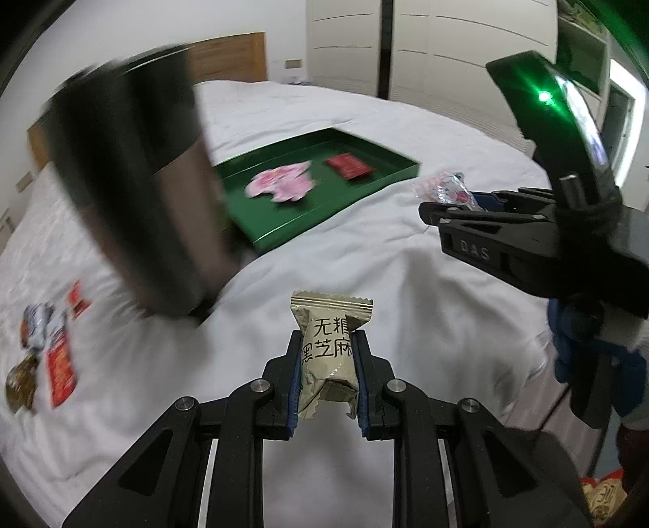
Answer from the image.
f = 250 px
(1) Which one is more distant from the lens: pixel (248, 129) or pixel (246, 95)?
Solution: Pixel (246, 95).
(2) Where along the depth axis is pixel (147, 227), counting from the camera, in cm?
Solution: About 13.3 cm.
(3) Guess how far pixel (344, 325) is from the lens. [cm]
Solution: About 10.5 cm.
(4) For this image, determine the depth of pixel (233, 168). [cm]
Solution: About 38.4 cm.
